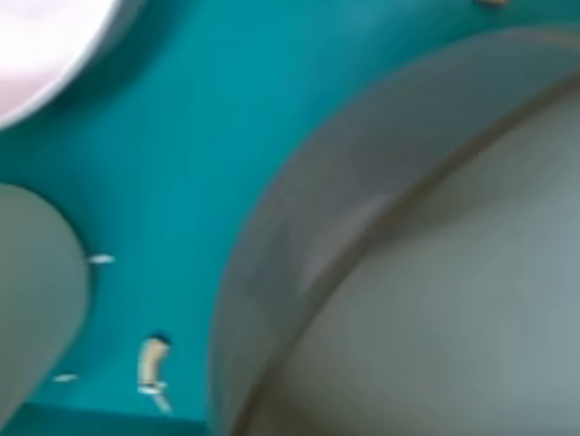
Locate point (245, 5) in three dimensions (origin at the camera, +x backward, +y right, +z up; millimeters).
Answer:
(-203, -12, 56)

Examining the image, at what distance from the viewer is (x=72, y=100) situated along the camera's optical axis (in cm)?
21.9

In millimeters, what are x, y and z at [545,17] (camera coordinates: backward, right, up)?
(-189, 60, 48)

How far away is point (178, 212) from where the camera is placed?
22.0 cm

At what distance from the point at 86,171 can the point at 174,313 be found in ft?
0.16

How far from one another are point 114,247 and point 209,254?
30 mm

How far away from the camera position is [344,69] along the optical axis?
202mm

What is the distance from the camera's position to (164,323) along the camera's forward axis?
22.9 cm

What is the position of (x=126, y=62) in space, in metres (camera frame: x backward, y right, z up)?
(-0.213, -0.046, 0.044)

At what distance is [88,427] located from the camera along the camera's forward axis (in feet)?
0.78

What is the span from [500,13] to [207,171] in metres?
0.09

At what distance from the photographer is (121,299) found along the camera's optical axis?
230 mm

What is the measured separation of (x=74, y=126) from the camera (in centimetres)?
22.0

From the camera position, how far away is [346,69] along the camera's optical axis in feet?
0.66

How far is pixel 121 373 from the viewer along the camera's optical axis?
9.31 inches
